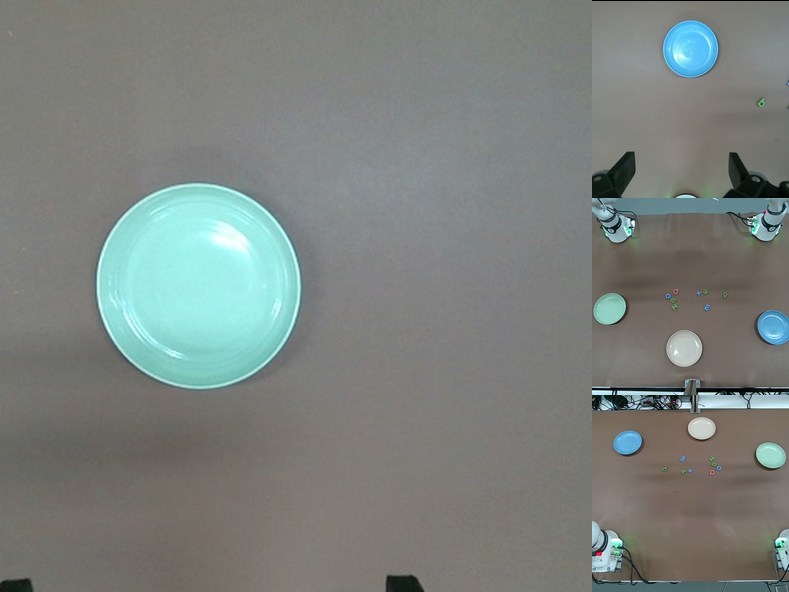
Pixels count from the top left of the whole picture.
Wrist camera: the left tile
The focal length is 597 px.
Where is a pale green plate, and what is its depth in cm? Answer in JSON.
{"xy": [197, 286], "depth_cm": 59.9}
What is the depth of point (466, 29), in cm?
54.8
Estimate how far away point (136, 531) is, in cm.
65.9
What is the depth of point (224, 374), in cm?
60.3
